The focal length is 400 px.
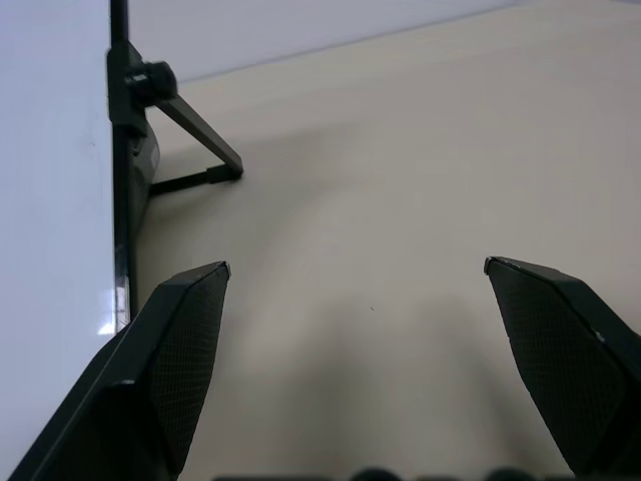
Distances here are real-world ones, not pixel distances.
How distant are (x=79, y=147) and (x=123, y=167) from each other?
23 millimetres

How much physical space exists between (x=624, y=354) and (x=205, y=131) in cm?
17.4

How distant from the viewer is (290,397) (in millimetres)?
136

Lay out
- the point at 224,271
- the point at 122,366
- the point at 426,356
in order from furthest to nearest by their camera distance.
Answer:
the point at 426,356 > the point at 224,271 > the point at 122,366

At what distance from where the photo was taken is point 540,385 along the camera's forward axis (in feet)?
0.26

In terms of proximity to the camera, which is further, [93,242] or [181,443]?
[93,242]

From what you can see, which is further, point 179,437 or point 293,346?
point 293,346

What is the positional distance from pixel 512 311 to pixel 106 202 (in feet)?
0.41

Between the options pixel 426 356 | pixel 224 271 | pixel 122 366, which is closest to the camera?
pixel 122 366

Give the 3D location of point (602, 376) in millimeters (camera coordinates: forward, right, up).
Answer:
(62, 45, -22)

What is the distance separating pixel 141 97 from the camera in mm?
141

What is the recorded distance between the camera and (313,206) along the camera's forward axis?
0.23 m

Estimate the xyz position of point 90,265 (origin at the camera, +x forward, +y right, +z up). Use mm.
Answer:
(126, -72, -8)

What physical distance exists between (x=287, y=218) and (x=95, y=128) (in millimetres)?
107

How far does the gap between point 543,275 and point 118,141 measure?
0.13 metres

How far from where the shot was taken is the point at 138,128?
0.455 ft

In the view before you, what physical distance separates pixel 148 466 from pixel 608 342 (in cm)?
7.8

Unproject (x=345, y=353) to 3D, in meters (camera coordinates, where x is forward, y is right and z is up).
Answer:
(0.149, 0.011, -0.043)

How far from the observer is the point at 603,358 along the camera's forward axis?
2.41 inches

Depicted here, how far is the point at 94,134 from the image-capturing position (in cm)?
14.1

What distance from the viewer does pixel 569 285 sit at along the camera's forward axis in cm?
7.5

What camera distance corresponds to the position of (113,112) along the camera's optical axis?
135mm
